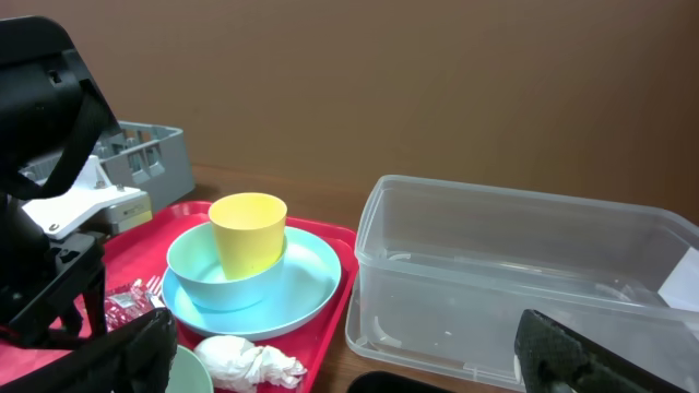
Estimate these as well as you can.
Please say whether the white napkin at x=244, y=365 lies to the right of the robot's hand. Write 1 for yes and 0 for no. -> 0
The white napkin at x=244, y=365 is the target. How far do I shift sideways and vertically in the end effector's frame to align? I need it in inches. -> To center the white napkin at x=244, y=365 on the tool axis, the gripper moves 3.0 in left and 6.1 in down.
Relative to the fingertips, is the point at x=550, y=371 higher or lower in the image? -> The point at x=550, y=371 is lower in the image.
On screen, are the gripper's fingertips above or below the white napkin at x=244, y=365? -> In the picture, the gripper's fingertips are above the white napkin at x=244, y=365.
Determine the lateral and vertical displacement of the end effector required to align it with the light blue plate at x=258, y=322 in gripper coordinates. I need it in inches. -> The alignment correction needed for the light blue plate at x=258, y=322 in the gripper's own frame is 3.3 in left and 7.0 in down.
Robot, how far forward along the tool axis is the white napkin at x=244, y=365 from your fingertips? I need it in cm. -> 11.5 cm ahead.
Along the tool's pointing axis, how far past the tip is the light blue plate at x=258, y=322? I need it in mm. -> Around 182 mm to go.
